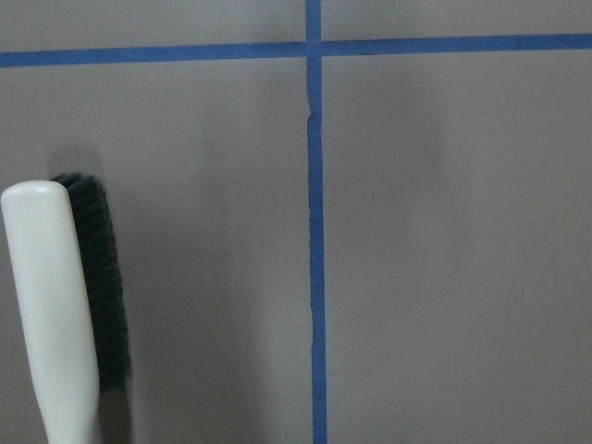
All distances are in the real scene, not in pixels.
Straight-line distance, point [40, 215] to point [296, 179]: sixteen centimetres.
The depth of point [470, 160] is twenty-nine centimetres.
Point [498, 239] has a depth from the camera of twenty-nine centimetres.
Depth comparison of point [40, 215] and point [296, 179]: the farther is point [296, 179].
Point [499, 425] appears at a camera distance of thirty centimetres.
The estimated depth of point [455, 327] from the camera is thirty centimetres.
